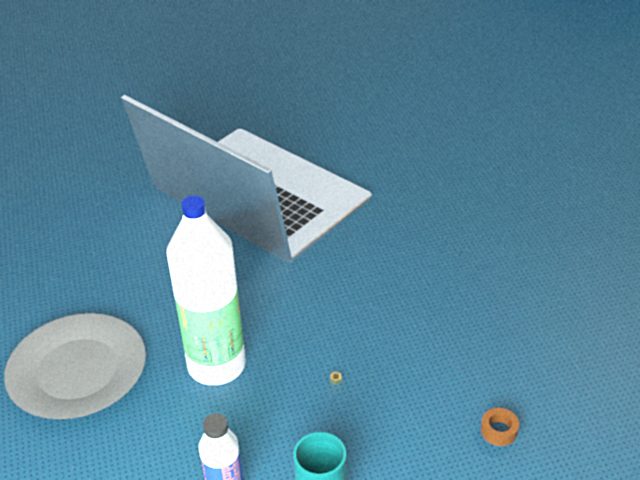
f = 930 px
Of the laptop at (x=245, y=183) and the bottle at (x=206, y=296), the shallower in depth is the bottle.
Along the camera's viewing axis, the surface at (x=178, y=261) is 4.0 feet out.
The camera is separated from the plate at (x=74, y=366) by 4.6 feet.
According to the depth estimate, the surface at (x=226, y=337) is 4.3 feet from the camera.
